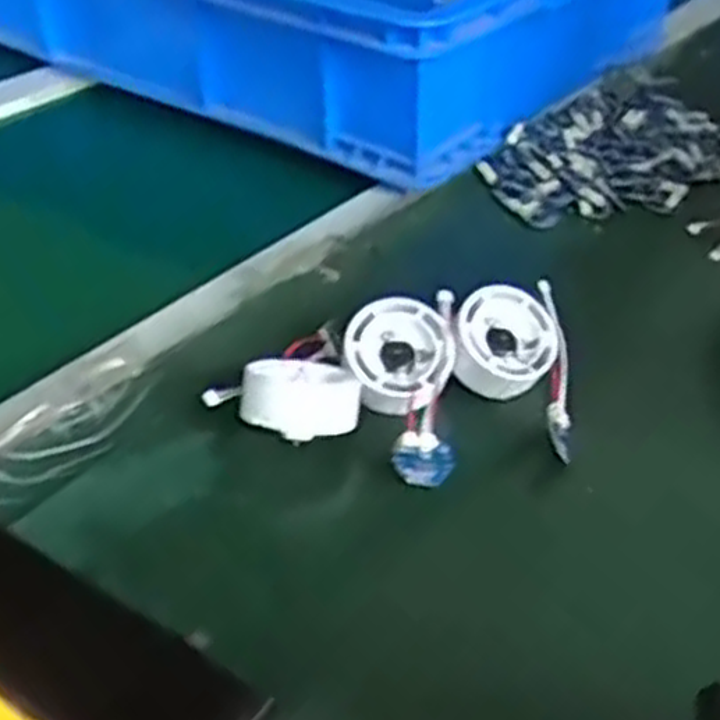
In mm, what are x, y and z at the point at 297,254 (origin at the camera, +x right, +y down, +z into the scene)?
(-37, -63, 598)

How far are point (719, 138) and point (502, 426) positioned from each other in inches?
15.91

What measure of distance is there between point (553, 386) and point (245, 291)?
18.8 cm

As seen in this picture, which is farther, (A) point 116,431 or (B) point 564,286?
(B) point 564,286

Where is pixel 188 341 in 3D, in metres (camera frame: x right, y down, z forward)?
(-0.090, -0.009, 0.535)

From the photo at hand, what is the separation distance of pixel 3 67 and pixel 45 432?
61.1 centimetres

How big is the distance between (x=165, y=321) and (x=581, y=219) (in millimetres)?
287

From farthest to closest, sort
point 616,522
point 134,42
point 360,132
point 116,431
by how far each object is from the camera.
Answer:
point 134,42 > point 360,132 > point 116,431 > point 616,522

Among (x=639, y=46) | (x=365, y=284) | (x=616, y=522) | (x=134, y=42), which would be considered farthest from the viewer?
(x=639, y=46)

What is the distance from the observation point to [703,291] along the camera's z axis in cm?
61.2

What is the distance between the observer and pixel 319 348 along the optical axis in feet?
1.722

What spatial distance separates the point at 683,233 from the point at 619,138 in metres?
0.125

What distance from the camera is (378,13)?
2.058 feet

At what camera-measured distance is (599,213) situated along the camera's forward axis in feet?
2.193

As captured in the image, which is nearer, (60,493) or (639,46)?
(60,493)

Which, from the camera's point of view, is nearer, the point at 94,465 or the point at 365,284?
the point at 94,465

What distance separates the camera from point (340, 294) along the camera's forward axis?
0.584 m

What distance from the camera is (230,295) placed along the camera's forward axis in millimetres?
574

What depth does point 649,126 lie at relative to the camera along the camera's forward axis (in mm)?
757

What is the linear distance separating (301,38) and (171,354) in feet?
0.850

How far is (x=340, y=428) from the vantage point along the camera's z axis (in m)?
0.475

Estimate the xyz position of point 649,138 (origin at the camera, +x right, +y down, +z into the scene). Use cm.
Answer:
(22.1, -16.9, 74.4)

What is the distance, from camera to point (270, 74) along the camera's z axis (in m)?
0.705
